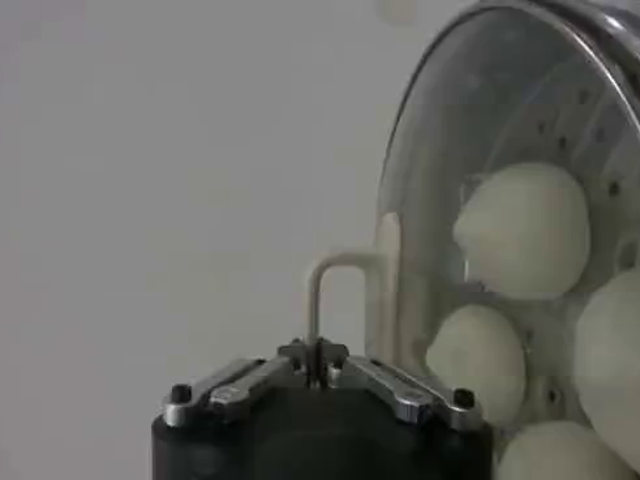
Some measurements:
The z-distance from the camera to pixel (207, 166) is 0.505 metres.
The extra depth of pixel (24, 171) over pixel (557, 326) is 0.227 metres.
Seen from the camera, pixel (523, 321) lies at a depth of 0.276 metres.
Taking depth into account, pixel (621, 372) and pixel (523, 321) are 0.131 metres apart.
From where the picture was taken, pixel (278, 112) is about 0.513 metres away.
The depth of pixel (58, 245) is 0.482 metres.
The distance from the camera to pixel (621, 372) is 0.149 metres.
